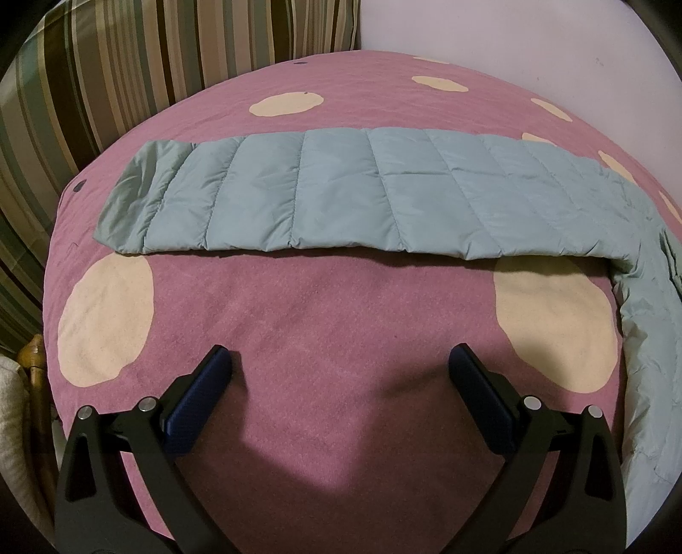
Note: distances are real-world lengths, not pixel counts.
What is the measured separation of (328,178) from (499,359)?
138mm

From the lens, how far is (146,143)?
165mm

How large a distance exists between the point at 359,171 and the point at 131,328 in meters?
0.167

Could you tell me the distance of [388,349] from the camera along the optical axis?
0.102 m

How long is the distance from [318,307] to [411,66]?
0.633m

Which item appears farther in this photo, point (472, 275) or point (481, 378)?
point (472, 275)

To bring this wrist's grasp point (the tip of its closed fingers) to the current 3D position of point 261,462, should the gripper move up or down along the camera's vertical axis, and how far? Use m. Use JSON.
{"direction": "down", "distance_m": 0.034}

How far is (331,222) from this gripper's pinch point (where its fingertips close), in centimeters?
6.3

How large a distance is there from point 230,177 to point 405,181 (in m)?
0.119

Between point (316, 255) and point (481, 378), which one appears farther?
point (316, 255)

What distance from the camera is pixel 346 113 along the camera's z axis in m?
0.252

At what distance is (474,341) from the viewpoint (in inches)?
4.02

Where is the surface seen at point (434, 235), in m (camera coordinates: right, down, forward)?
(0.047, -0.020, 0.125)

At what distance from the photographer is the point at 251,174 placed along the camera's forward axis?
166mm

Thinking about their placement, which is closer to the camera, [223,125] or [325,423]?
[325,423]

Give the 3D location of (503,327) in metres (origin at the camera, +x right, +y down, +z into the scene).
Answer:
(0.076, 0.024, 0.104)

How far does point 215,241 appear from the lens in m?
0.132

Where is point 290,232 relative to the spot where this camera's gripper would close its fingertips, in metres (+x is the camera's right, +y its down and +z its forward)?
(-0.026, -0.058, 0.002)

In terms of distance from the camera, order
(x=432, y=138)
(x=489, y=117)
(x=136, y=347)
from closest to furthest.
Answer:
(x=136, y=347) → (x=432, y=138) → (x=489, y=117)

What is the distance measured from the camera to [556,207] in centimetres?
13.5

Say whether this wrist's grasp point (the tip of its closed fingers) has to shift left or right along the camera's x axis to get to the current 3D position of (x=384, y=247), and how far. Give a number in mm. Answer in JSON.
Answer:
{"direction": "right", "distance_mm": 21}

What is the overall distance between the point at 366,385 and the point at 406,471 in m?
0.038

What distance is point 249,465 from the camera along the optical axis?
0.247 ft

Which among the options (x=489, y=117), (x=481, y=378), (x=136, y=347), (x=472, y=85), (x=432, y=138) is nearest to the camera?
(x=481, y=378)

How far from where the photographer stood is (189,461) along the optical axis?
0.073 m

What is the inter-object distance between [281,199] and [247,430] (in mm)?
123

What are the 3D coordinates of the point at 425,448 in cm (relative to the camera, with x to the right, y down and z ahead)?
(3.1, 6.3, 7.8)
